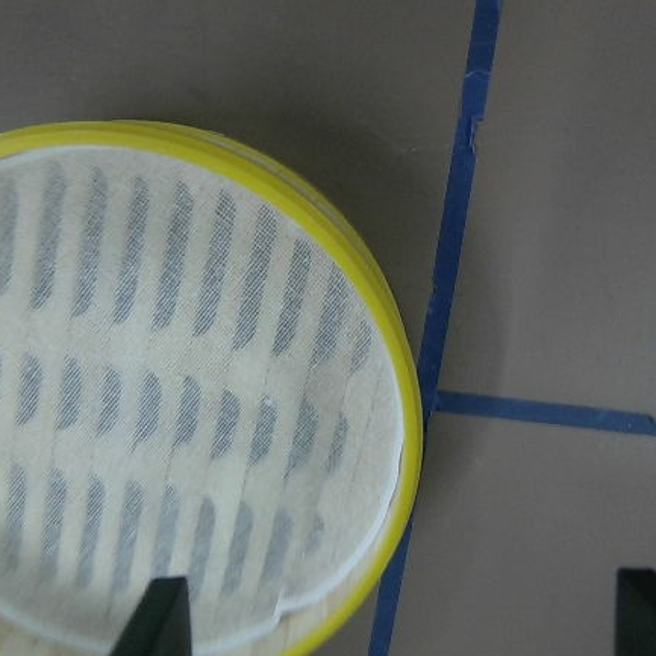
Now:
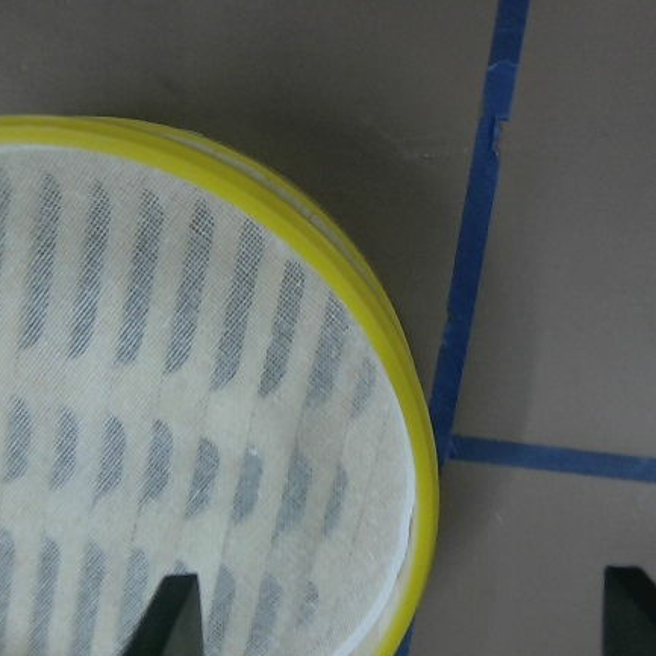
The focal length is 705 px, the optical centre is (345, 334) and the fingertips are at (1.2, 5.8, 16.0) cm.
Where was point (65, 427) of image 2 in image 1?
[110, 382]
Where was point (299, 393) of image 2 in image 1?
[307, 351]
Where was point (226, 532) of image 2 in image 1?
[245, 471]
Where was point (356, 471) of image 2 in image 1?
[355, 418]
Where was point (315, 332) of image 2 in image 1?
[320, 300]
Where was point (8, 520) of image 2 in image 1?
[61, 462]
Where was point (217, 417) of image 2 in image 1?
[237, 372]
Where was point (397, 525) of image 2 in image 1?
[389, 461]
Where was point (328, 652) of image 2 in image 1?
[332, 571]
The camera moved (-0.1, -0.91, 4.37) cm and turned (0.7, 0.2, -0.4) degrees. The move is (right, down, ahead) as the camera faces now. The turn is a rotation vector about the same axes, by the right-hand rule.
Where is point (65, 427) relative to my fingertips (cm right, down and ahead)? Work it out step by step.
In image 1: (110, 382)
Lens distortion: small
Without the rotation = (110, 382) rotated by (-0.7, -0.2, 0.4) degrees = (107, 389)
Disparity in x = 107 - 65 = 42 px
Pixels from centre = 107 - 345 = -238 px
Depth = (focal length * move right - pixels from centre * move ahead) / disparity = (705 * (-0.1) - (-238) * 4.37) / 42 = (-70.5 - (-1040.06)) / 42 = 969.56 / 42 = 23.1 cm
Right of the camera = (x - centre x) * depth / focal length = (65 - 345) * 23.1 / 705 = -9.2 cm
Down from the camera = (y - centre y) * depth / focal length = (427 - 334) * 23.1 / 705 = 3.0 cm
From the fingertips = (right, down, depth) - fingertips = (-9.2, 3.0, 23.1) - (1.2, 5.8, 16.0) = (-10.4, -2.8, 7.1) cm
Would the fingertips close on that exact spot? no
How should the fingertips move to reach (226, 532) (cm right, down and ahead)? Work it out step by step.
In image 1: (245, 471)
Lens distortion: small
Without the rotation = (245, 471) rotated by (-0.7, -0.2, 0.4) degrees = (241, 479)
Disparity in y = 479 - 532 = -53 px
Pixels from centre = 479 - 334 = 145 px
Depth = (focal length * move down - pixels from centre * move ahead) / disparity = (705 * (-0.91) - 145 * 4.37) / (-53) = (-641.55 - 633.65) / (-53) = -1275.2 / (-53) = 24.1 cm
Right of the camera = (x - centre x) * depth / focal length = (226 - 345) * 24.1 / 705 = -4.1 cm
Down from the camera = (y - centre y) * depth / focal length = (532 - 334) * 24.1 / 705 = 6.8 cm
From the fingertips = (right, down, depth) - fingertips = (-4.1, 6.8, 24.1) - (1.2, 5.8, 16.0) = (-5.3, 1.0, 8.1) cm
Would the fingertips close on that exact spot? no
